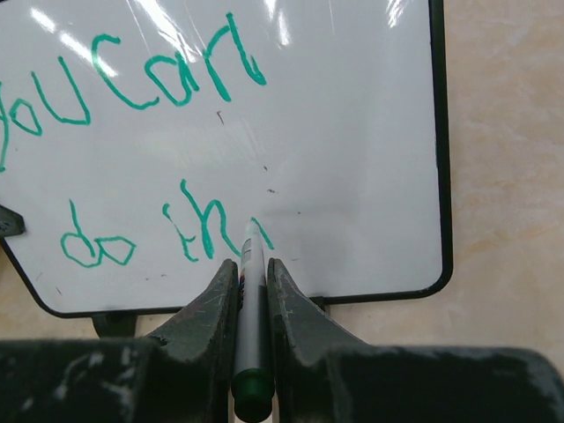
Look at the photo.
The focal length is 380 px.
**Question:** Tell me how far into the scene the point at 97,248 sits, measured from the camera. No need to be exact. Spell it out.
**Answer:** Two hundred fifty-nine millimetres

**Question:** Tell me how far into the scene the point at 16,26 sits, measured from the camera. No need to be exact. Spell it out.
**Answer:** One hundred ninety-six millimetres

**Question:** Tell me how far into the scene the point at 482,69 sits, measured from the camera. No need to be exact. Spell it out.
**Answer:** Three hundred thirty-four millimetres

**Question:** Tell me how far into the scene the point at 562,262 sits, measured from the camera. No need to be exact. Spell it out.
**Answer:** Two hundred forty-seven millimetres

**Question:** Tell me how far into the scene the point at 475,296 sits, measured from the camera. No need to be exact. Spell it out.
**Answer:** Two hundred fifty millimetres

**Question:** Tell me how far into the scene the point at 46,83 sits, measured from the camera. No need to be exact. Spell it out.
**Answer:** Two hundred nine millimetres

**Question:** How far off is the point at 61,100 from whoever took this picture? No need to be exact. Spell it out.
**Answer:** Two hundred thirteen millimetres

